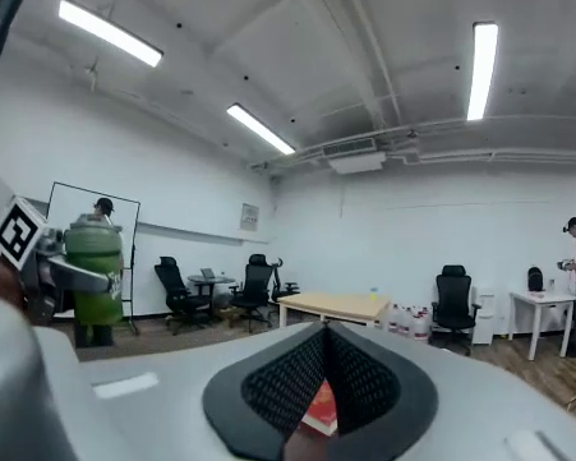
Q: Estimate how far from the lens the spot at pixel (342, 167) is. Measure in feet. Digits only.
A: 11.0
Q: Estimate how far from the lens the spot at pixel (294, 72) is. Measure in feet. Digits only.
A: 7.0
Q: Estimate how far from the lens the spot at pixel (362, 280) is. Measure in feet. Digits only.
A: 10.5
Q: Estimate how far from the lens the spot at pixel (461, 121) is. Measure in feet. Digits only.
A: 6.4
Q: Estimate how far from the lens the spot at pixel (432, 116) is. Measure in feet. Digits only.
A: 7.8
Q: Estimate how far from the lens the spot at pixel (492, 155) is. Measure in feet. Digits only.
A: 5.5
Q: What's the z-distance of the spot at pixel (318, 404) from the camera (feet)? Digits only.
A: 1.4
